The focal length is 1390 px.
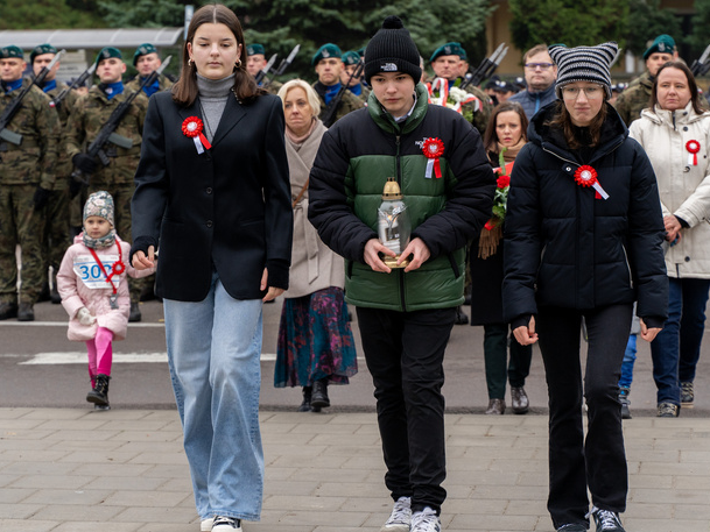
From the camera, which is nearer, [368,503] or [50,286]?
[368,503]

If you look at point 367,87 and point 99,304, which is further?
point 367,87

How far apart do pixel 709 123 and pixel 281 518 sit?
3.46 meters

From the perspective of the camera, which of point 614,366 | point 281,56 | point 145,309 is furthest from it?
point 281,56

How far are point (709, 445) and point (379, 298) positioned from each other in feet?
7.82

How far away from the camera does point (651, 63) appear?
10858mm

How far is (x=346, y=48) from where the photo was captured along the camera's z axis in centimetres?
2512

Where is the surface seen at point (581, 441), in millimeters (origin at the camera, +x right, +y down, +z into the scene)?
(854, 665, 5245)

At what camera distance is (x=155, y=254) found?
5.41 metres

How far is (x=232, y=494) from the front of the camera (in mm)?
5308

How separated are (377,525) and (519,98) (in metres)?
5.04

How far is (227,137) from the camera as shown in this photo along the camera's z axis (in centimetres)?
531

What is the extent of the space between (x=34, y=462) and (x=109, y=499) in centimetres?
92

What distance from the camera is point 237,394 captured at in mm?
5275

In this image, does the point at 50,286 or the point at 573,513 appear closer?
the point at 573,513

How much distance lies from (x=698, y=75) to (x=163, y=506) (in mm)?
8377

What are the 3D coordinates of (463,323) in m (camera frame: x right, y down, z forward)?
(0.90, 0.47, 11.49)

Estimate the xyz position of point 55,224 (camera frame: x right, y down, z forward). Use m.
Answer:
(-2.77, -0.39, 12.95)

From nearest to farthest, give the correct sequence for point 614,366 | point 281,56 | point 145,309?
point 614,366
point 145,309
point 281,56

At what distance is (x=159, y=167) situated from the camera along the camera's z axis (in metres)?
5.37

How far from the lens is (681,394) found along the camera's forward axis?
7.82m

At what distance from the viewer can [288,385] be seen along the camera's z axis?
8023 millimetres

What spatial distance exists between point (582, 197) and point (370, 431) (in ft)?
8.53
